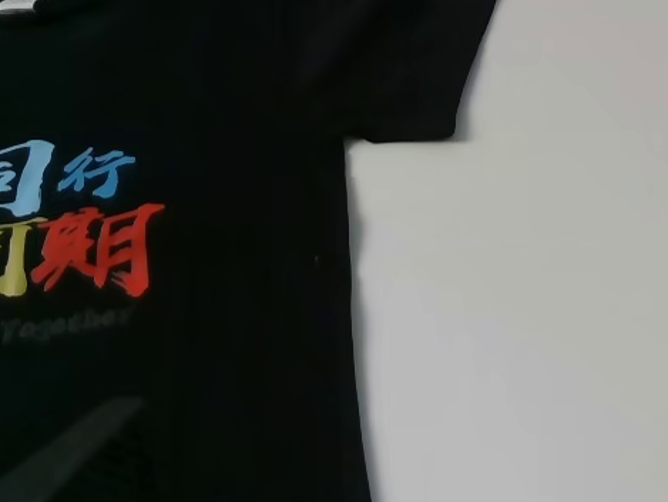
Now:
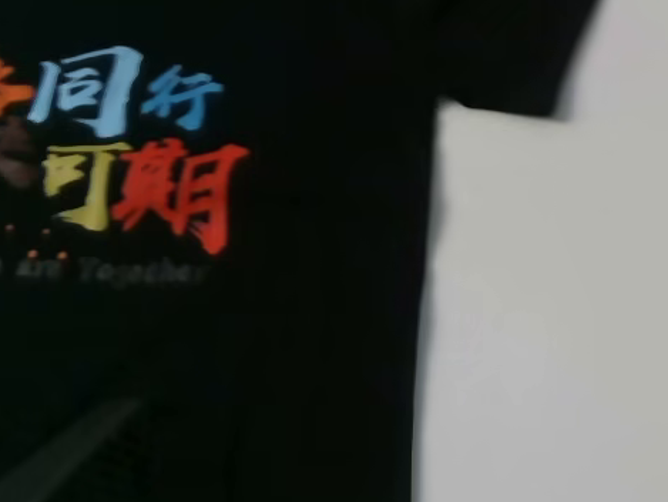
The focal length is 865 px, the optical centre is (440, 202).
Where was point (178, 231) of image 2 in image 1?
[100, 283]
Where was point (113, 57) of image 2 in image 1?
[26, 150]
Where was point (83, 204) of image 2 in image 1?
[2, 274]
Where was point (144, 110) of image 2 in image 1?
[59, 188]
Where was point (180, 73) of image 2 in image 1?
[92, 153]
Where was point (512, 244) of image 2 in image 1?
[432, 244]
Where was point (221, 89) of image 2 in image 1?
[133, 160]
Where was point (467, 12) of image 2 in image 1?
[362, 70]
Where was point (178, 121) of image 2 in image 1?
[94, 192]
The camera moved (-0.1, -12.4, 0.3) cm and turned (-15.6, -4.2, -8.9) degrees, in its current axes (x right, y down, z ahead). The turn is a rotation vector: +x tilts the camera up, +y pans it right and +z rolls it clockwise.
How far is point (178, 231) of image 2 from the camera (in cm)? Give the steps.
Same point in image 1: (100, 283)
Lens distortion: small
Corrected for the turn = (100, 283) rotated by (15.6, 4.2, 8.9) degrees = (176, -2)
Parallax in y = -2 - 231 = -233 px
Pixels from centre = -2 - 202 = -204 px
Depth = (focal length * move down - pixels from centre * move ahead) / parallax = (865 * (-12.4) - (-204) * 0.3) / (-233) = (-10726 - (-61.2)) / (-233) = -10664.8 / (-233) = 45.8 cm
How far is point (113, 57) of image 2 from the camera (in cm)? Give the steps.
Same point in image 1: (26, 150)
Lens distortion: small
Corrected for the turn = (26, 150) rotated by (15.6, 4.2, 8.9) degrees = (110, -152)
Parallax in y = -152 - 57 = -209 px
Pixels from centre = -152 - 202 = -354 px
Depth = (focal length * move down - pixels from centre * move ahead) / parallax = (865 * (-12.4) - (-354) * 0.3) / (-209) = (-10726 - (-106.2)) / (-209) = -10619.8 / (-209) = 50.8 cm
